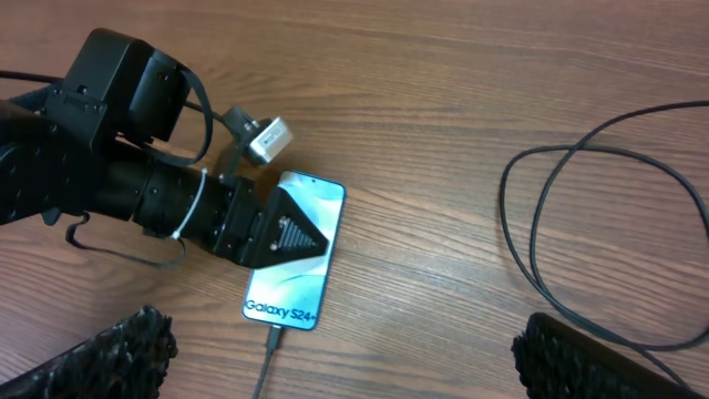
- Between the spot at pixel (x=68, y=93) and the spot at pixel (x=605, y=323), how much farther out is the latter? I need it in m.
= 0.100
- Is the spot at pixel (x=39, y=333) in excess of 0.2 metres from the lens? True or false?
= true
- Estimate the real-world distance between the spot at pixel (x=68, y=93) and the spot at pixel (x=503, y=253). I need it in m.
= 0.383
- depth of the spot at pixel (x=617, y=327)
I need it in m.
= 0.329
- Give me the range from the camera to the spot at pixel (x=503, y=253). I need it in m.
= 0.363
